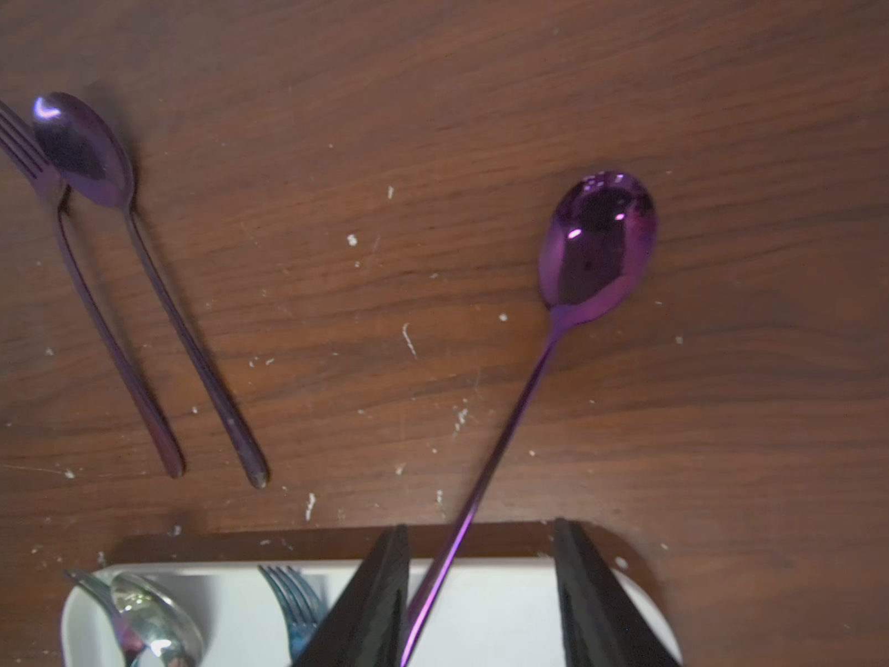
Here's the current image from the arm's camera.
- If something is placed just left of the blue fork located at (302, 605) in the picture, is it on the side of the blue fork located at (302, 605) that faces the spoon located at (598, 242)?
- No
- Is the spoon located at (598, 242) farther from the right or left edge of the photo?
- Left
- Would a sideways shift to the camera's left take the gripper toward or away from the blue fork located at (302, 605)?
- Toward
